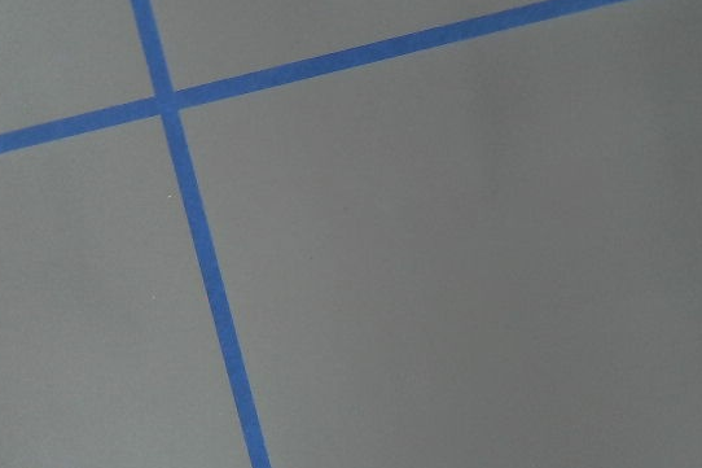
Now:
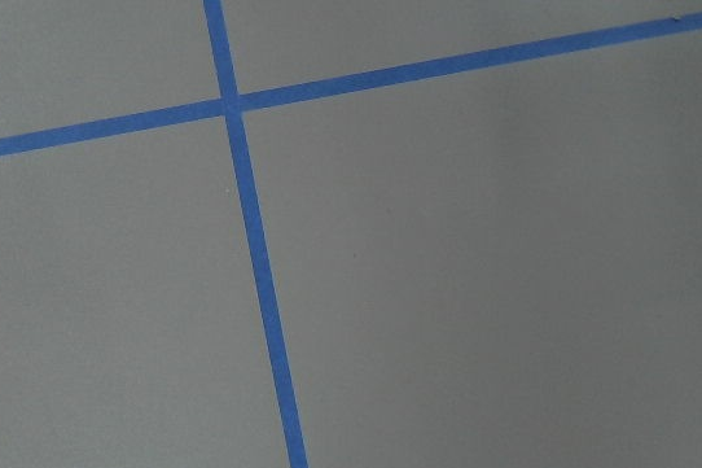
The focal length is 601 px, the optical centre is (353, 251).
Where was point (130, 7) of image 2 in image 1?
[49, 1]
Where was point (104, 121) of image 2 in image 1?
[30, 128]
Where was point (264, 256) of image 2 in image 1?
[214, 264]
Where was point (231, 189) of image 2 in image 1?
[173, 195]
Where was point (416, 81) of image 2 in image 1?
[366, 64]
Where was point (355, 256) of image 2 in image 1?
[311, 259]
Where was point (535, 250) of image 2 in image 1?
[505, 242]
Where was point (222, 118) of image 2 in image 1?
[157, 118]
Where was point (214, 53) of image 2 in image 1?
[144, 47]
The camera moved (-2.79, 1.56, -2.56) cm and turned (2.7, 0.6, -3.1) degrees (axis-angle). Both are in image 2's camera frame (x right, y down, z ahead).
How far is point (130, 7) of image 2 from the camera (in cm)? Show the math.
In image 1: (49, 1)
Lens distortion: small
With the camera's turn undone = (49, 1) rotated by (-2.7, -0.6, 3.1) degrees = (60, 17)
Disparity in x = 60 - 130 = -70 px
Pixels from centre = 60 - 353 = -293 px
Depth = (focal length * move right - pixels from centre * move ahead) / disparity = (601 * (-2.79) - (-293) * (-2.56)) / (-70) = (-1676.79 - 750.08) / (-70) = -2426.87 / (-70) = 34.7 cm
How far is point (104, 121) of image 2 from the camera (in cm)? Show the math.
In image 1: (30, 128)
Lens distortion: small
With the camera's turn undone = (30, 128) rotated by (-2.7, -0.6, 3.1) degrees = (31, 139)
Disparity in x = 31 - 104 = -73 px
Pixels from centre = 31 - 353 = -322 px
Depth = (focal length * move right - pixels from centre * move ahead) / disparity = (601 * (-2.79) - (-322) * (-2.56)) / (-73) = (-1676.79 - 824.32) / (-73) = -2501.11 / (-73) = 34.3 cm
